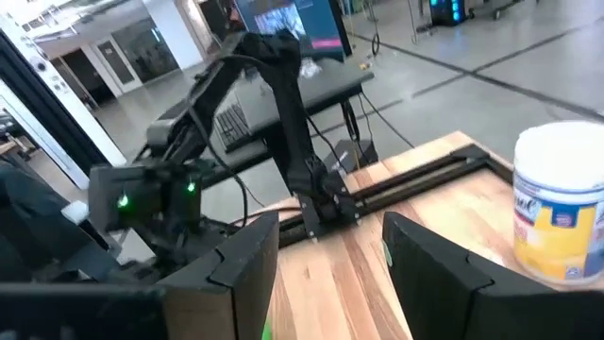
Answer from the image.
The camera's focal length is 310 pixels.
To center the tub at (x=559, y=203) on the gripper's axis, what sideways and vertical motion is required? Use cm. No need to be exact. 30 cm right / 11 cm down
